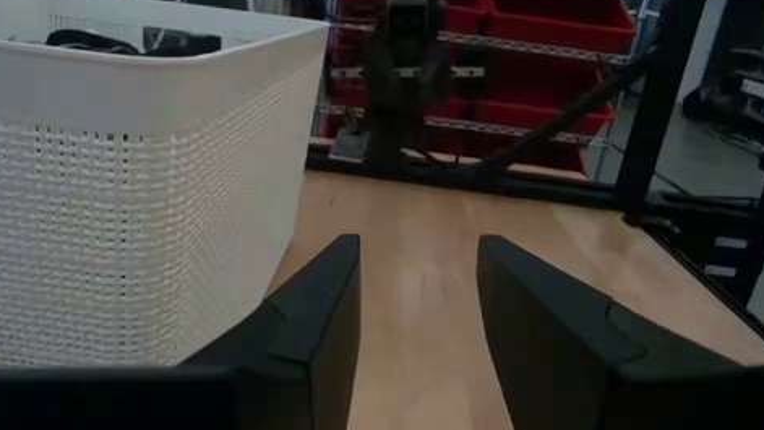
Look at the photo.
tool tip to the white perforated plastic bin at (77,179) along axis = 8.0 cm
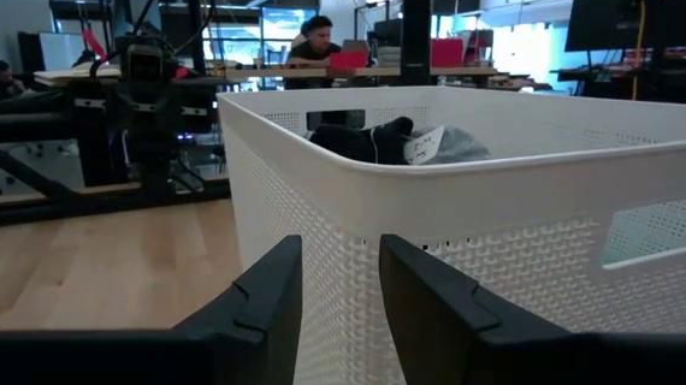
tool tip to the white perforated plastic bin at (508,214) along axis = 2.3 cm
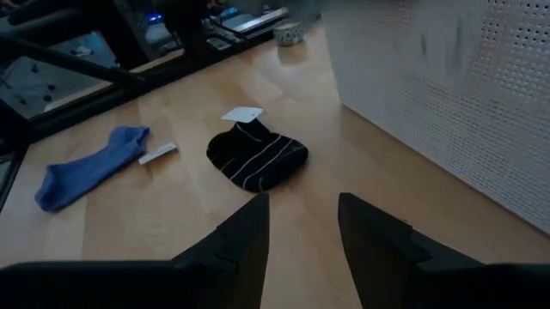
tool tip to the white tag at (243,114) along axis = 26.3 cm
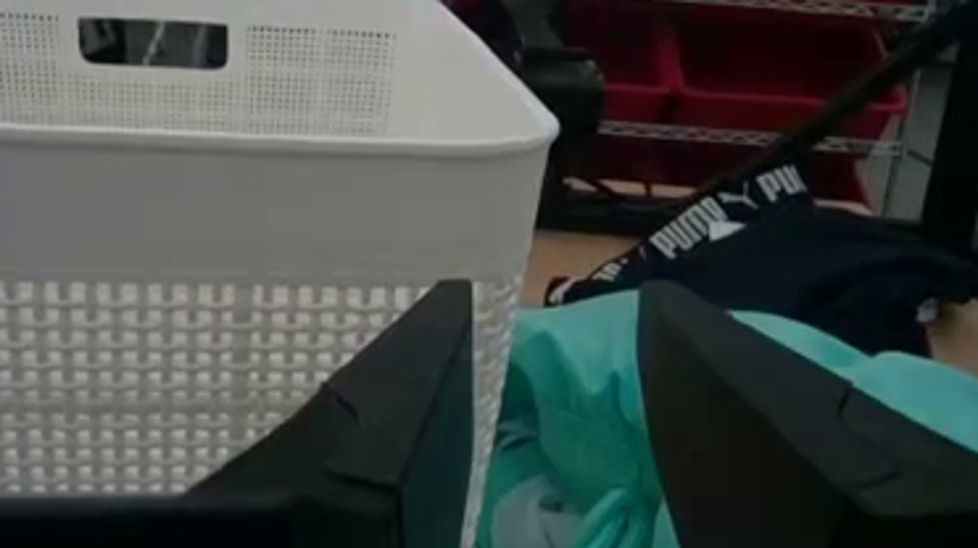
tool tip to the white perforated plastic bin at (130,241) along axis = 3.2 cm
